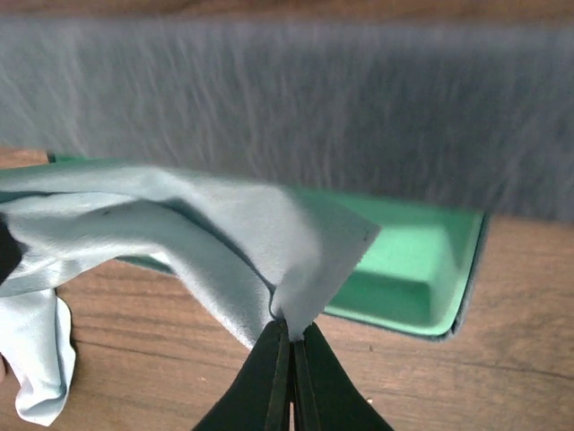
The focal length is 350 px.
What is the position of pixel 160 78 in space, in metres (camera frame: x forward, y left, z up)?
(0.039, 0.014, 0.015)

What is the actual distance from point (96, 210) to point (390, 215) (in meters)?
0.09

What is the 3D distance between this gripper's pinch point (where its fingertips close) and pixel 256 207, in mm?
38

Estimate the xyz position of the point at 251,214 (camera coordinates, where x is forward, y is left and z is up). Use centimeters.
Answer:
(9.7, 0.9, 0.0)

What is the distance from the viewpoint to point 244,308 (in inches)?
3.75

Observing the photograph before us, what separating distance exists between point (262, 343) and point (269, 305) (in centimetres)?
1.8

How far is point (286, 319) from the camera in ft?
0.29

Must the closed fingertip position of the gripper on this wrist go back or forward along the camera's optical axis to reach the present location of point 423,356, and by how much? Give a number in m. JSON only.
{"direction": "forward", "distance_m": 0.039}

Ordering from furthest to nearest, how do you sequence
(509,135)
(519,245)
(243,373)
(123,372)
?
1. (123,372)
2. (519,245)
3. (243,373)
4. (509,135)

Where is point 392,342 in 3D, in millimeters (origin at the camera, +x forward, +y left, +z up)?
(136, -42, -50)

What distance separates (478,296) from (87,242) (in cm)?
12.8

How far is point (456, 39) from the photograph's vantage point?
0.099ft

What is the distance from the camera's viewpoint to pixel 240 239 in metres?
0.10

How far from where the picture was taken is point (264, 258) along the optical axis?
9.7 cm

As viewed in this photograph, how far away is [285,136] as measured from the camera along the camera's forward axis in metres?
0.04

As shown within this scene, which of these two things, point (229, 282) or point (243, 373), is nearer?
point (243, 373)

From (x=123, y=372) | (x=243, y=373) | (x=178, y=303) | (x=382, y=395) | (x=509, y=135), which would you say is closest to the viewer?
(x=509, y=135)

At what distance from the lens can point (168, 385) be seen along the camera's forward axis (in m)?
0.19

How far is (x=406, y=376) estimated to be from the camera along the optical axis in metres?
0.14

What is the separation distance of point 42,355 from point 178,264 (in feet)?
0.54

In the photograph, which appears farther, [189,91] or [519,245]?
[519,245]

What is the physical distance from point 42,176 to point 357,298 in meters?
0.11

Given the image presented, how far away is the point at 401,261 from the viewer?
0.12m

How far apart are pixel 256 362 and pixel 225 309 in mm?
29

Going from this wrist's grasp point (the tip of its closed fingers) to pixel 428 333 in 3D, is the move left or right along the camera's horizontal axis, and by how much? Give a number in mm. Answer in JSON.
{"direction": "right", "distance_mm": 44}

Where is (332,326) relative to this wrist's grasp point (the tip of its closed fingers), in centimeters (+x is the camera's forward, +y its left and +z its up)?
(4.8, -1.8, -1.1)
